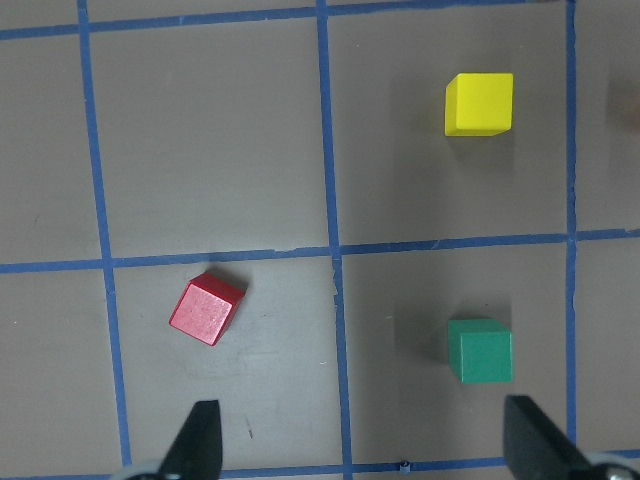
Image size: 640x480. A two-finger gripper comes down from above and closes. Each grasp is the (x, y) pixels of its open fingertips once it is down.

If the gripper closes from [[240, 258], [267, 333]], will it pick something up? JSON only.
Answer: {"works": false, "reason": "slips"}

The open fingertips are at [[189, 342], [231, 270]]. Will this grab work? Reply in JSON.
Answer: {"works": true}

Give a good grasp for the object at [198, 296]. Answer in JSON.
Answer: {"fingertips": [[178, 290], [241, 322]]}

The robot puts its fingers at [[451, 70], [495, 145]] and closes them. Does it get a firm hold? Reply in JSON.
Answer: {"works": true}

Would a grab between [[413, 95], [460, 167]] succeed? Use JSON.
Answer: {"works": false, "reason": "slips"}

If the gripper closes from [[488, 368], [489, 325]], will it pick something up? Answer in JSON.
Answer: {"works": false, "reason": "too_narrow"}

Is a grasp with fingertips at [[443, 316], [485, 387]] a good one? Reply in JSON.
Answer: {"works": true}

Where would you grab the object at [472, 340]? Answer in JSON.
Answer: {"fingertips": [[469, 306], [480, 388]]}

